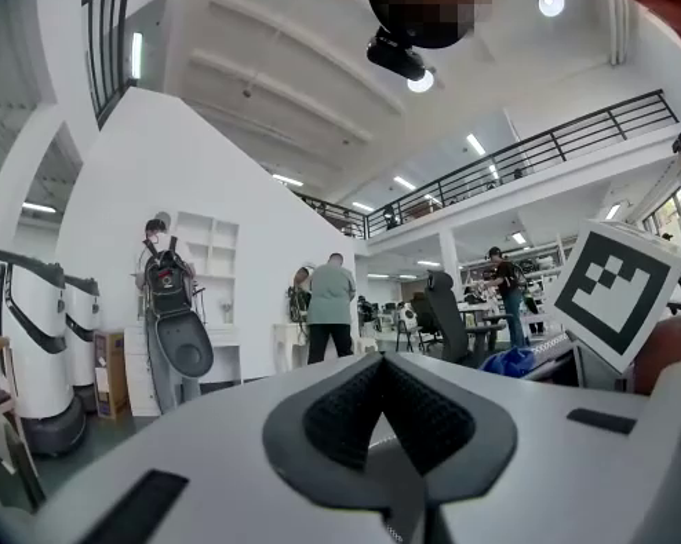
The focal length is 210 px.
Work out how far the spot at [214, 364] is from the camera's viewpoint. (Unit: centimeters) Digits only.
208.7

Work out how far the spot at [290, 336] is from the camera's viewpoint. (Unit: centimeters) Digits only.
226.2

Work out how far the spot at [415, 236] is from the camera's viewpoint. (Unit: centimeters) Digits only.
441.0

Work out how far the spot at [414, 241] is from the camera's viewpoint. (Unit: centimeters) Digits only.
456.9

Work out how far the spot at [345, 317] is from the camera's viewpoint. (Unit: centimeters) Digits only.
229.6

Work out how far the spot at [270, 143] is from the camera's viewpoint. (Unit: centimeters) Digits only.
564.5

